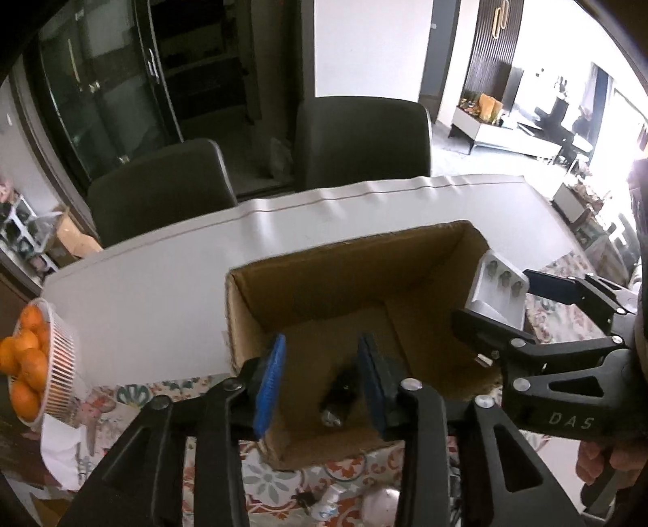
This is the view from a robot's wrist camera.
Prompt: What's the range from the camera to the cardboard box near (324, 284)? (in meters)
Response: Approx. 0.237 m

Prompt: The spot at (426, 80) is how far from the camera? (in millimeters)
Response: Approx. 2420 mm

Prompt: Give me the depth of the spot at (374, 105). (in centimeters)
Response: Approx. 52.4 cm

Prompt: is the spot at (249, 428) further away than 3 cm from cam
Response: Yes

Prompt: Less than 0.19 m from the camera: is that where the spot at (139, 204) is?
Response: No

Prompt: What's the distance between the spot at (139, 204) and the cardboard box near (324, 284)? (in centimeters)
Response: Approx. 45.7 cm

